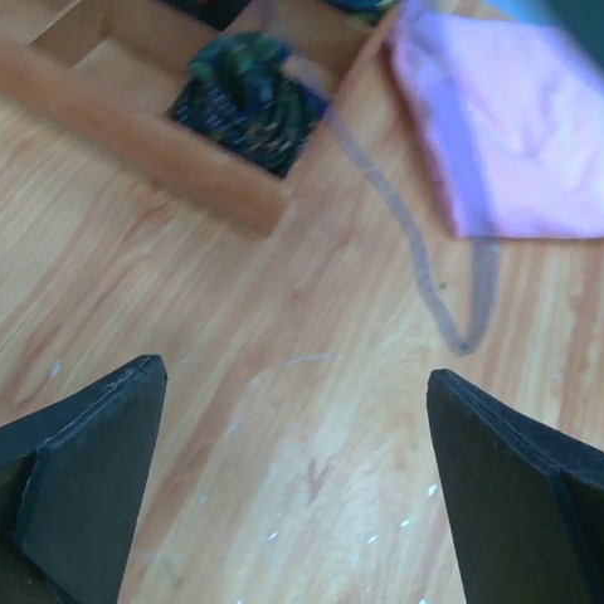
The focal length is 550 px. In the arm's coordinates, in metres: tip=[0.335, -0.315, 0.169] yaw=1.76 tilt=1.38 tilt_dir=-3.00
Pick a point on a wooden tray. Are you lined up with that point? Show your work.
Wooden tray: at (49, 69)
Where the gripper would land, going straight down: (227, 481)
Error right in the image ~ -0.126 m
Error up in the image ~ 0.208 m
Image right, in the arm's axes = (cos(yaw), sin(yaw)) = (cos(1.76), sin(1.76)) = (-0.188, 0.982)
Image up, in the arm's axes = (-sin(yaw), cos(yaw)) = (-0.982, -0.188)
Move = error right * image right + error up * image up = -0.126 * (-0.188, 0.982) + 0.208 * (-0.982, -0.188) = (-0.181, -0.163) m
Target = tip + move = (0.335, -0.315) + (-0.181, -0.163) = (0.154, -0.478) m
Length of the move = sqrt((-0.181)**2 + (-0.163)**2) = 0.244 m
Lined up (within 0.02 m)? 0.244 >= 0.02, so no
